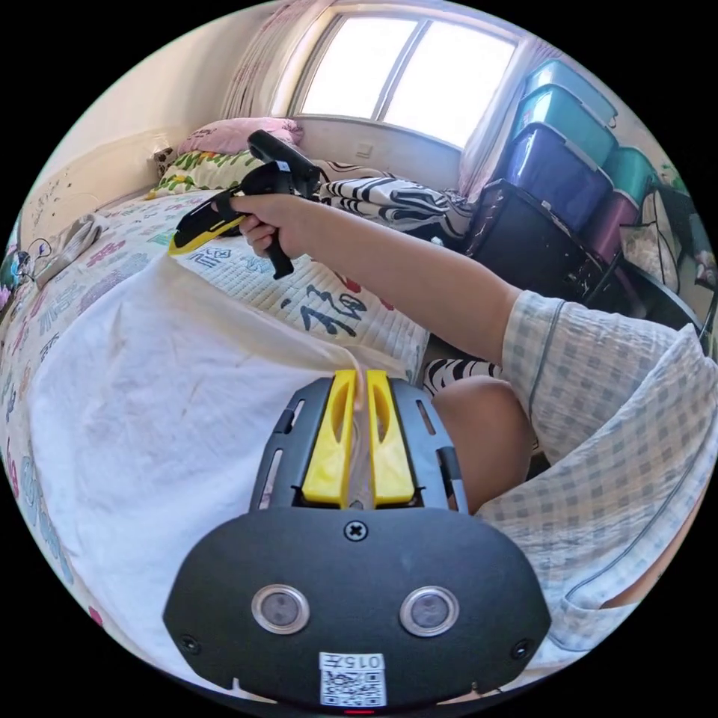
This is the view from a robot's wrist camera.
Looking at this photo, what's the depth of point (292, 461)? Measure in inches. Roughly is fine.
roughly 3 inches
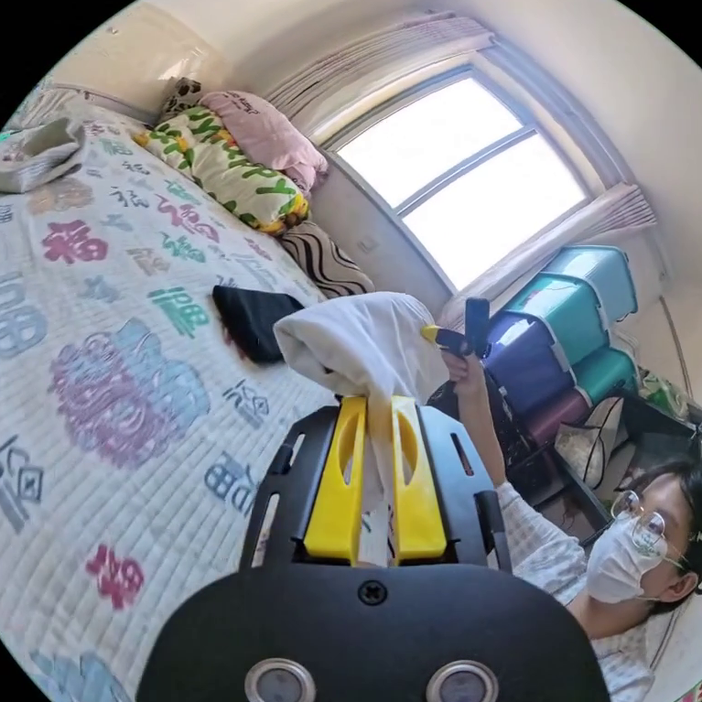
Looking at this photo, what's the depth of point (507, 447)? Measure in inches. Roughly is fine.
roughly 39 inches
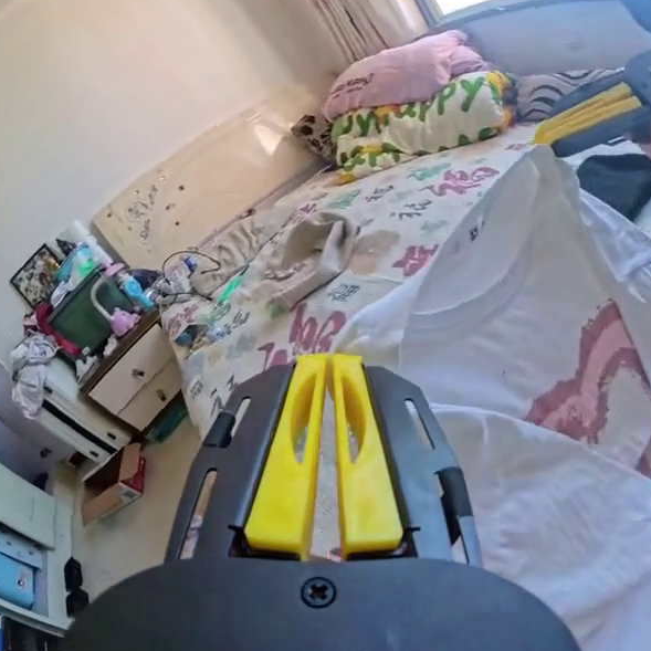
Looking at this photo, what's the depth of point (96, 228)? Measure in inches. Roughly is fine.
roughly 58 inches
